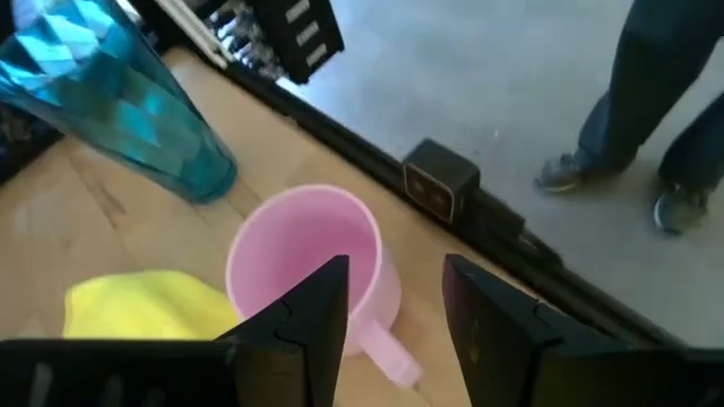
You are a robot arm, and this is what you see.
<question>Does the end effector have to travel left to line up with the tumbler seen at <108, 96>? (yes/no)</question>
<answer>Yes.</answer>
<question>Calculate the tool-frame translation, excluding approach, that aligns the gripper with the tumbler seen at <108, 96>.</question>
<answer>0.178 m to the left and 0.042 m up.</answer>
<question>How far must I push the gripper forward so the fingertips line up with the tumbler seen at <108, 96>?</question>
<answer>0.149 m.</answer>
